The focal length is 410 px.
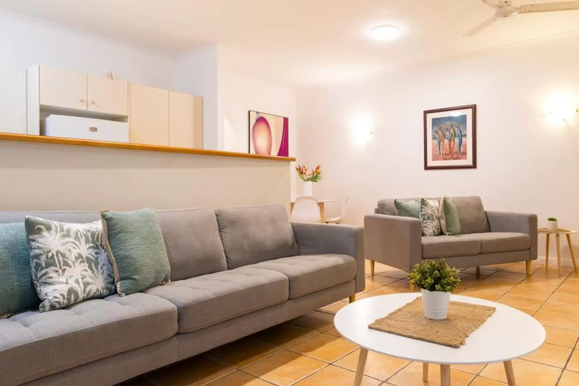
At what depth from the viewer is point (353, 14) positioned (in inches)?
157

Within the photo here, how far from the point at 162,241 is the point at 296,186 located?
468 cm

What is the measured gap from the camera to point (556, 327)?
8.52 feet

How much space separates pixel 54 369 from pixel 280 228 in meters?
1.71

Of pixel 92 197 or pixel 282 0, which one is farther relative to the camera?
pixel 282 0

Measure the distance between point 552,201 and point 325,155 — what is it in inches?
137

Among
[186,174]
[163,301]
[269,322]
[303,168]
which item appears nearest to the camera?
[163,301]

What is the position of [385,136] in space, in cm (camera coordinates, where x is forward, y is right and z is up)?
(596, 146, 85)

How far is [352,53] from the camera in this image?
206 inches

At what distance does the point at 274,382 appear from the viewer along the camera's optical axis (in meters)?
2.09

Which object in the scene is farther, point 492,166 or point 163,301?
point 492,166

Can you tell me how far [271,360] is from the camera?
2.36 m

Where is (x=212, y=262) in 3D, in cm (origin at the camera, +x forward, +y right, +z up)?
(264, -46, -42)

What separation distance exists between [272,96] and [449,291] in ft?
18.1

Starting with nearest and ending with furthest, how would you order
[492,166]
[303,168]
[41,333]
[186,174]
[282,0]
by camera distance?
1. [41,333]
2. [186,174]
3. [282,0]
4. [492,166]
5. [303,168]

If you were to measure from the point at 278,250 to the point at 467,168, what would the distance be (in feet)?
10.6

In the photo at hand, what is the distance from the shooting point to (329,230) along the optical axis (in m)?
3.02

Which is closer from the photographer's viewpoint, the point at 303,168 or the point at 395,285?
the point at 395,285

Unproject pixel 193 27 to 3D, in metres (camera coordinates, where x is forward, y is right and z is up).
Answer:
(4.61, -1.04, 1.85)

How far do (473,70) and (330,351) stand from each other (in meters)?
4.19

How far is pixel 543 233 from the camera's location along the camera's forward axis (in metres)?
4.27

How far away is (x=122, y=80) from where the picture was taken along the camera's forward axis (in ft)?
17.0

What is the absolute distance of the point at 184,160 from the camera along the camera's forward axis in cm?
301
